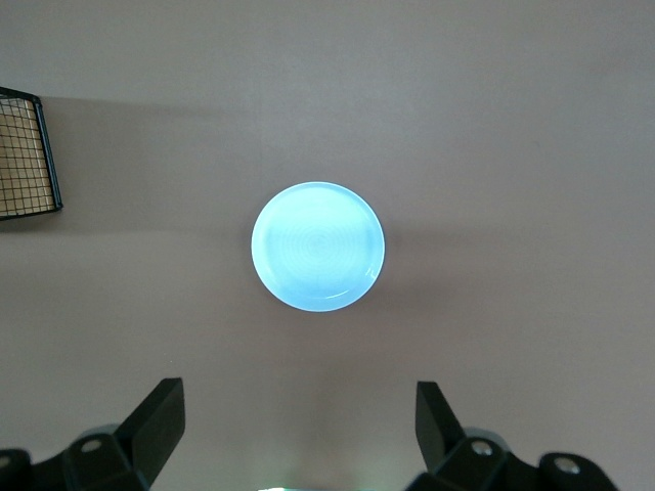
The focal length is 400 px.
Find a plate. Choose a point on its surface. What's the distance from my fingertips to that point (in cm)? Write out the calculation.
Where the fingertips would meet: at (304, 391), depth ≈ 16.4 cm
Plate: at (317, 246), depth ≈ 56.9 cm
Forward = object depth - fingertip depth = 56.9 - 16.4 = 40.5 cm
Right of the fingertips ≈ -0.7 cm
Down from the fingertips ≈ -6.1 cm
Total distance = √(forward² + right² + down²) = √(40.5² + (-0.7)² + (-6.1)²) = 41.0 cm
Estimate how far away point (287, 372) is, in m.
0.615
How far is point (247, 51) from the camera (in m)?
0.517
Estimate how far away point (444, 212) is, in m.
0.553
